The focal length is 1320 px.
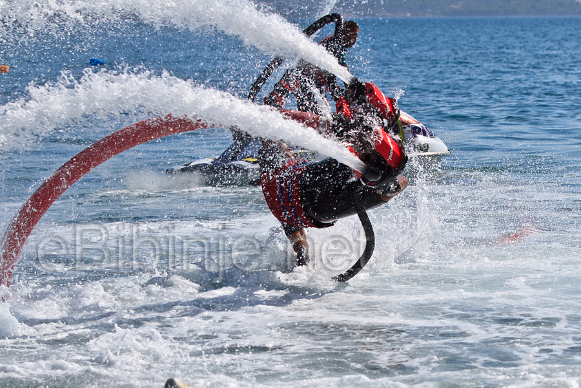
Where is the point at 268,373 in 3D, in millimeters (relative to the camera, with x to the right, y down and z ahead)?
(-133, 1069, 7894)

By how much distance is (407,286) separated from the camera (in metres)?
11.2

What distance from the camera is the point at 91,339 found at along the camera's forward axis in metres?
9.16

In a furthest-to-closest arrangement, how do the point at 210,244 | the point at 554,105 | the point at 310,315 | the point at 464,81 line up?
the point at 464,81 → the point at 554,105 → the point at 210,244 → the point at 310,315

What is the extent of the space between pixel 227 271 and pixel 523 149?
14529 mm

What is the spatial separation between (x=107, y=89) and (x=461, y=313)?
336 cm

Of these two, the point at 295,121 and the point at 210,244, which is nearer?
the point at 295,121

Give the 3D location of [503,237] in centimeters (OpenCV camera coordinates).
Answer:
(229, 47, 1419)

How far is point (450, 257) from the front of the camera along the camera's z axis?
12928 millimetres

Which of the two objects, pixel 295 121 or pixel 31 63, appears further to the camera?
pixel 31 63

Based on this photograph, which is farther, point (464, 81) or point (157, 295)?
point (464, 81)

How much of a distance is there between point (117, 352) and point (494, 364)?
7.81 feet

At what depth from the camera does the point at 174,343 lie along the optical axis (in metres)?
8.98

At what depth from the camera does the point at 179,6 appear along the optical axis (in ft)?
36.7

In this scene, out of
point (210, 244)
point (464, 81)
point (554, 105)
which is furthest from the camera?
point (464, 81)

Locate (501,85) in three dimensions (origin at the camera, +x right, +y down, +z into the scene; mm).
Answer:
(9831, -5058, 61598)

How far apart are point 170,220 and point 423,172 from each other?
687 cm

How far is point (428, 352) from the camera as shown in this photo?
834 cm

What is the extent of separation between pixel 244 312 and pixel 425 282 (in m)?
1.93

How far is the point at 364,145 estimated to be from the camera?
10.6 meters

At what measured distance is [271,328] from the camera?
31.1 feet

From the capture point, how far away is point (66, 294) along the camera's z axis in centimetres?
1097

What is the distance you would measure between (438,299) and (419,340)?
5.60 feet
